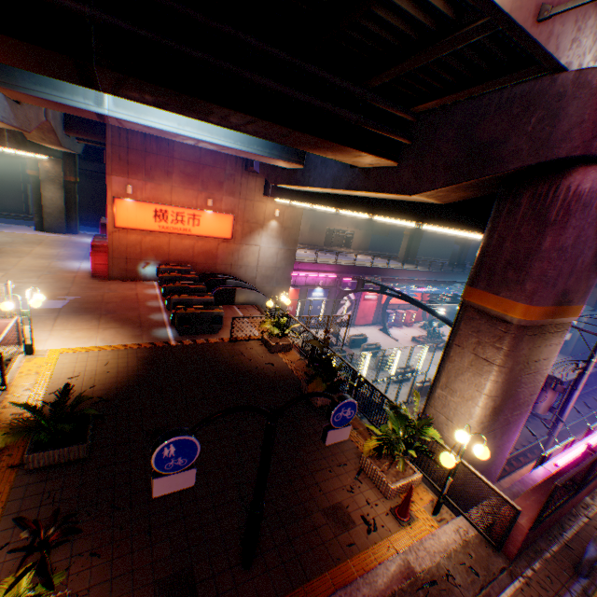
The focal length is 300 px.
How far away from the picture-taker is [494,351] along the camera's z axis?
6.87 metres

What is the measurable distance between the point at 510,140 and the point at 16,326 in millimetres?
14607

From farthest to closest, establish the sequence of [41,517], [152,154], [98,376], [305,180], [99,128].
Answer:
[99,128], [152,154], [305,180], [98,376], [41,517]

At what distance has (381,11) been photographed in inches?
197

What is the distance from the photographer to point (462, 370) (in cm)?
753

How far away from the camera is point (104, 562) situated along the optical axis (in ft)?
16.1

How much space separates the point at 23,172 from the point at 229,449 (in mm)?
41159

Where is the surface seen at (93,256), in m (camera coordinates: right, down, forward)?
(-11.66, -2.36, 17.00)

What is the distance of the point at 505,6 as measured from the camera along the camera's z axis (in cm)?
420

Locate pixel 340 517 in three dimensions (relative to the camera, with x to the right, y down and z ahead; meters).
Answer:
(0.88, 4.64, 6.34)

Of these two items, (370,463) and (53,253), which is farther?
(53,253)

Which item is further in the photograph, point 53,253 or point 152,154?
point 53,253

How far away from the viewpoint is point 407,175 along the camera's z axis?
8180 mm

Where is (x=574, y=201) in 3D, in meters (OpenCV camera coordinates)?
(5.26, -1.86, 5.69)

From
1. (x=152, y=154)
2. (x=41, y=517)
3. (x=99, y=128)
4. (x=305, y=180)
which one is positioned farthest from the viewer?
(x=99, y=128)

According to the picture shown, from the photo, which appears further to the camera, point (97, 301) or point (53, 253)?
point (53, 253)

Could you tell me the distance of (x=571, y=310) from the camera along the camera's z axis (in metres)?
7.33

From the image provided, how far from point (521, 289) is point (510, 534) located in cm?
506

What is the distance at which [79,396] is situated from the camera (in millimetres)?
6949

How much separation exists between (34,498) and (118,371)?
4.33 metres

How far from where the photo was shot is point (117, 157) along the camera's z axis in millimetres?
15828

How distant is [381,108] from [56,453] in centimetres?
1070

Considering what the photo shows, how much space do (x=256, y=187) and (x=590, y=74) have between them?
17.1 metres
